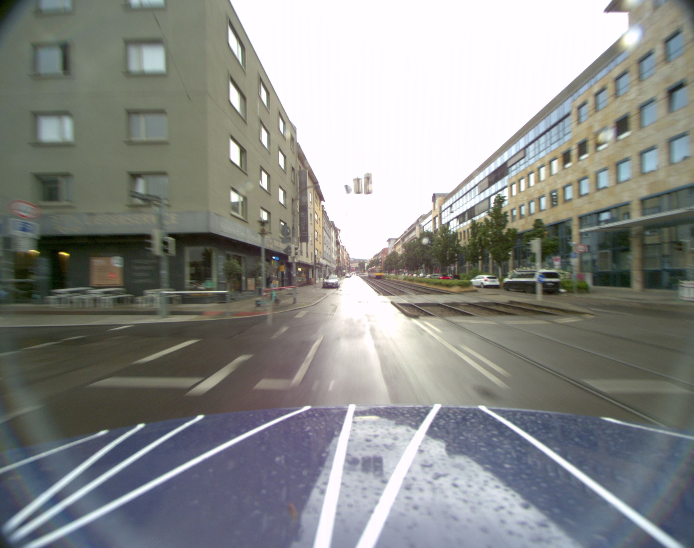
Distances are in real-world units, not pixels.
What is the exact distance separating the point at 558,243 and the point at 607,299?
8.85 meters

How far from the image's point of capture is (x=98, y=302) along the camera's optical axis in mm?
12575

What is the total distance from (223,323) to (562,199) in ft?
103

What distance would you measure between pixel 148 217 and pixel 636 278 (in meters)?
31.0

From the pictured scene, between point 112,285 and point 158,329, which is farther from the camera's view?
point 112,285

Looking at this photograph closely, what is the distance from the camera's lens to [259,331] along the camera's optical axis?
769cm

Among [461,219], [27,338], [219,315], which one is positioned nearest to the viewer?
[27,338]

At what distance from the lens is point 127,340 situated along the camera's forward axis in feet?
21.8

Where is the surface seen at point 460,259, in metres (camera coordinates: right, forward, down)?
(22.43, 49.27, -2.76)

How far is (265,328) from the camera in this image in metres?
7.92

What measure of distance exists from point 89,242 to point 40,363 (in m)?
10.6

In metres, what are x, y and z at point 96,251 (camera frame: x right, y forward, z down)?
(-12.30, 12.78, -1.09)

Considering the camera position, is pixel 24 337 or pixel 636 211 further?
pixel 636 211

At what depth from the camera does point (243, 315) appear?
10.3 m

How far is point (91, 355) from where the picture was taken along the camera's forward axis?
546 cm

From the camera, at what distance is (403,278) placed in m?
45.7

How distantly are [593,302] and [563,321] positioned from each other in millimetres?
9119

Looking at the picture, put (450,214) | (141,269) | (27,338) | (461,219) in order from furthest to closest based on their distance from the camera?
1. (450,214)
2. (461,219)
3. (141,269)
4. (27,338)

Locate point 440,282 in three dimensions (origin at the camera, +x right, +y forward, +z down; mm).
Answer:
(9877, 26270, 943)

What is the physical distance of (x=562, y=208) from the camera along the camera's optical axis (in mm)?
24461

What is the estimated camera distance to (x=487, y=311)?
10.8 meters

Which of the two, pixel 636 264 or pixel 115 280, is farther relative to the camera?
pixel 636 264

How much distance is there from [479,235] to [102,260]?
37.1 meters
